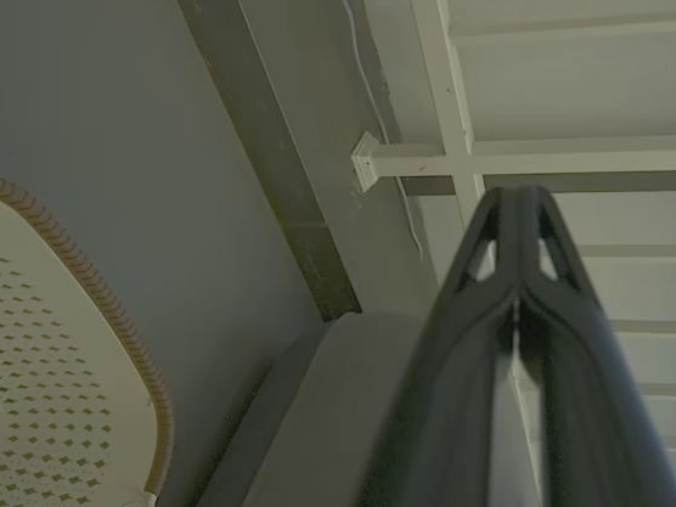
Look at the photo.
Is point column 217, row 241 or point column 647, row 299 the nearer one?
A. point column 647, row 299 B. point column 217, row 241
B

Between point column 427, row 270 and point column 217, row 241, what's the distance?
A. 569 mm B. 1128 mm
A

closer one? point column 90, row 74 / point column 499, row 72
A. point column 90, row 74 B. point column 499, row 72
A

